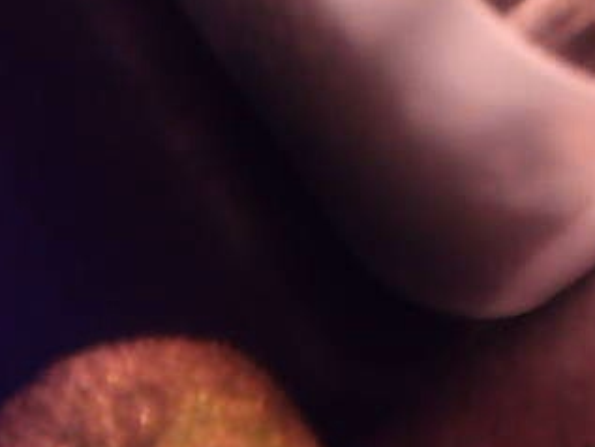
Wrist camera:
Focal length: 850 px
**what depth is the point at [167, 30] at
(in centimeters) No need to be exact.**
19 cm.

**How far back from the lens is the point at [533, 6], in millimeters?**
126 mm.

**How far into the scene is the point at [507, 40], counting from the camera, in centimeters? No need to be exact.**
9 cm.

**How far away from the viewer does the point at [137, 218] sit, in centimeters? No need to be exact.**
17 cm.

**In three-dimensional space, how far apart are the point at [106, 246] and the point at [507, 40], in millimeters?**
98 mm.

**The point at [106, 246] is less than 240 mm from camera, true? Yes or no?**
Yes.

